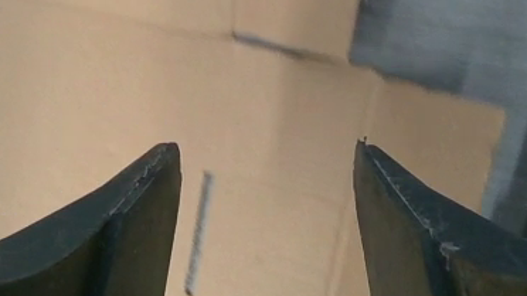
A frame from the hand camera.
**Can you tell how far the brown cardboard box seen at (27, 30) is from the camera? (Unit: metres)**
It's roughly 0.276 meters from the lens.

**left/right distance from the fingertips to the brown cardboard box seen at (27, 30)
(Unit: metres)**
Estimate: 0.119 meters left.

